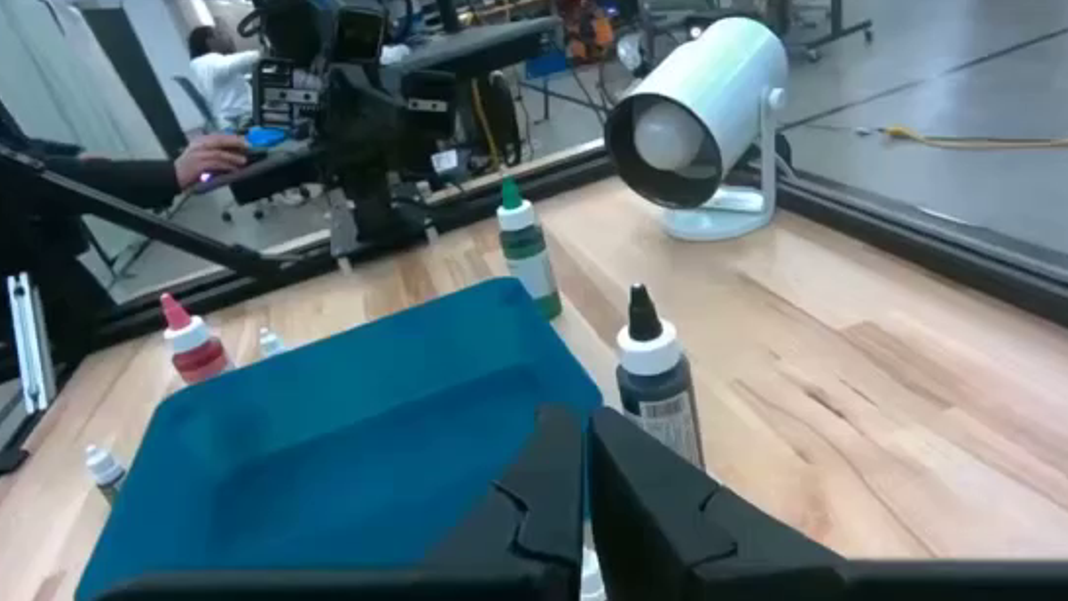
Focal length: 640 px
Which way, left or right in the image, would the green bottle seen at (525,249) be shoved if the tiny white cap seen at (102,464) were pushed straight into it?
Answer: right
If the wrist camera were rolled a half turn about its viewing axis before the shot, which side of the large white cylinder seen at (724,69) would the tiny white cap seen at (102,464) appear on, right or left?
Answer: right
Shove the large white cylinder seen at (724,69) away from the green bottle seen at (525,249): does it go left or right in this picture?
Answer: right
